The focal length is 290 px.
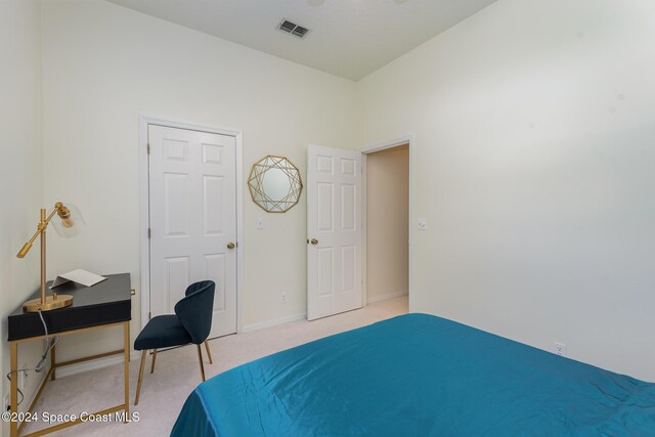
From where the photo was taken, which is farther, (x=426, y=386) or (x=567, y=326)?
(x=567, y=326)

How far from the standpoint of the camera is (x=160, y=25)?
2.62 meters

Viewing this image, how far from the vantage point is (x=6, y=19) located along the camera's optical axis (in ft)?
5.31

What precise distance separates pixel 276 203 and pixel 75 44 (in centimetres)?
210

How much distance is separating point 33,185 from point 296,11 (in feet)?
7.94

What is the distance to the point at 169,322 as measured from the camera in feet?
7.07

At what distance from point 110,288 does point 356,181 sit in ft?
9.01

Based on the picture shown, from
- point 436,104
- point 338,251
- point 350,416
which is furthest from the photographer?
point 338,251

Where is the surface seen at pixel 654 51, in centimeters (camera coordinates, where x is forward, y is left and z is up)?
(169, -192, 98)

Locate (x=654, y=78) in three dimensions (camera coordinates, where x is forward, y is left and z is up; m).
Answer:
(1.69, -1.92, 0.82)

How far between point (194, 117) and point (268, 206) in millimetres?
1127

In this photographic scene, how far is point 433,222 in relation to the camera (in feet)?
9.61

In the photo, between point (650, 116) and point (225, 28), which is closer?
point (650, 116)

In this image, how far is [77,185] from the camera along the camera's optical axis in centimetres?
231

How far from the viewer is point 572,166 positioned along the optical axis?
1999mm

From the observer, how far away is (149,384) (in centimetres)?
216

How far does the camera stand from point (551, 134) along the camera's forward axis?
82.6 inches

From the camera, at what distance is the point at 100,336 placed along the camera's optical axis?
2404 millimetres

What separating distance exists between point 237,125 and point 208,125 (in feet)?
1.00

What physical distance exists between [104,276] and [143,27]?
2.18 meters

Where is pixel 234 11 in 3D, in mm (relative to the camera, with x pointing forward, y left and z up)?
(2512, 806, 1799)

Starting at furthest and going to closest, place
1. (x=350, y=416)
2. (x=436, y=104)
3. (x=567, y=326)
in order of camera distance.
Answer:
(x=436, y=104)
(x=567, y=326)
(x=350, y=416)

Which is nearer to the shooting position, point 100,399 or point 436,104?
point 100,399
